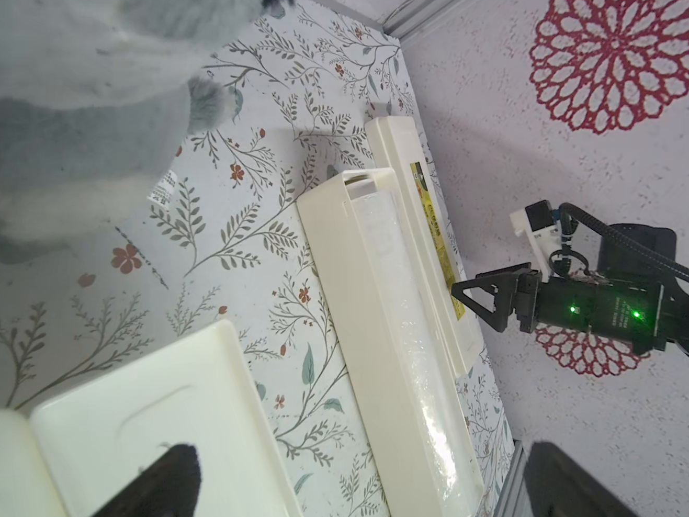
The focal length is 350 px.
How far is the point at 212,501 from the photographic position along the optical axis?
0.16 metres

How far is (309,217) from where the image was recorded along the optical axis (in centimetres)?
35.1

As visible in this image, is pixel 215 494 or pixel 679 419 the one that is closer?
pixel 215 494

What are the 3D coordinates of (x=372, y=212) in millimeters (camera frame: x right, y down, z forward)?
(26, -40, 329)

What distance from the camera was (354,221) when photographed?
0.32 meters

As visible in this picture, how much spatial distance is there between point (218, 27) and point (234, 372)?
0.460 feet

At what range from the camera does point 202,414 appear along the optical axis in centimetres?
16.6

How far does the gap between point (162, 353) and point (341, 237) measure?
20.0cm

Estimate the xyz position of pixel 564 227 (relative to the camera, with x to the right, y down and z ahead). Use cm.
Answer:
(26.0, -3.4, 39.3)

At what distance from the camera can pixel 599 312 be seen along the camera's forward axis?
0.37 metres

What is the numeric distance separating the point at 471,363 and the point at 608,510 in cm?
46.5

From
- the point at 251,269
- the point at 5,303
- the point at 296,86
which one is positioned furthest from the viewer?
the point at 296,86

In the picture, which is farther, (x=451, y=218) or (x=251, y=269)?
(x=451, y=218)

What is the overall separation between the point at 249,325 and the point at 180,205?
10.0 centimetres

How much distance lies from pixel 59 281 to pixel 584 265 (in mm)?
495

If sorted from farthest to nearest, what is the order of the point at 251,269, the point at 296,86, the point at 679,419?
the point at 679,419 → the point at 296,86 → the point at 251,269

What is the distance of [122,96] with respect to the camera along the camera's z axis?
0.10 m

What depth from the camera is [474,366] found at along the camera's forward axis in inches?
22.78

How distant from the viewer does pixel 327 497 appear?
313mm

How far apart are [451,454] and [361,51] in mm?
499

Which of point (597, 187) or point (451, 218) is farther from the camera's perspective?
point (451, 218)

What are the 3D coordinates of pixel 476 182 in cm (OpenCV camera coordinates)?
(23.2, -12.5, 59.7)

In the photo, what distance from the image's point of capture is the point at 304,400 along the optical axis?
315 mm
